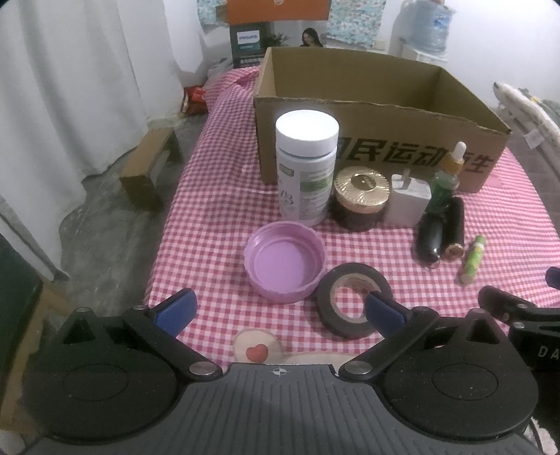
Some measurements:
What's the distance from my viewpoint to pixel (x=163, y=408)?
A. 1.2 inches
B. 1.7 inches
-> B. 1.7 inches
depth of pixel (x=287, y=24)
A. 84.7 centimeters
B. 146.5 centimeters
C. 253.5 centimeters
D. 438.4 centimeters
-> A. 84.7 centimeters
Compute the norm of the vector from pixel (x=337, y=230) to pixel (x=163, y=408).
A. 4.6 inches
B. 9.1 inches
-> B. 9.1 inches
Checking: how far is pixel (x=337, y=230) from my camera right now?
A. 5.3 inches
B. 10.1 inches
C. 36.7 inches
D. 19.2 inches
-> B. 10.1 inches
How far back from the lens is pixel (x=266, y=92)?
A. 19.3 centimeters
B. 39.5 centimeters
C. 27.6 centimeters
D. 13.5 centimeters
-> C. 27.6 centimeters
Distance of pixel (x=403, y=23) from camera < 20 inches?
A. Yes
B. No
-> B. No
